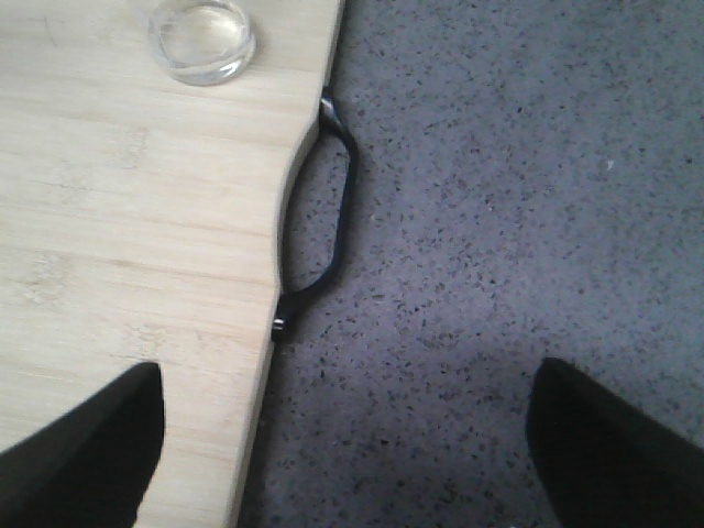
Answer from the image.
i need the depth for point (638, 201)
Roughly 9.1in
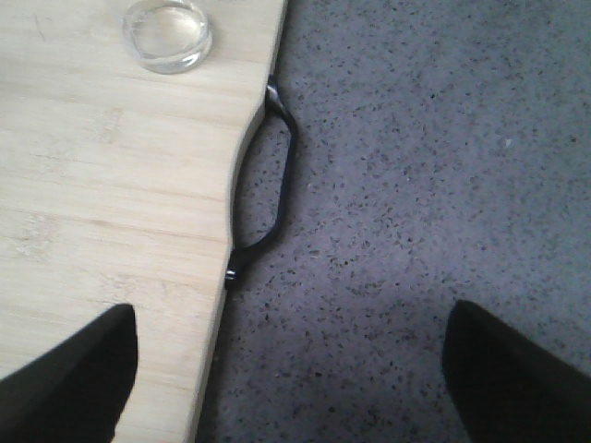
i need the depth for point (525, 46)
Roughly 10.5in
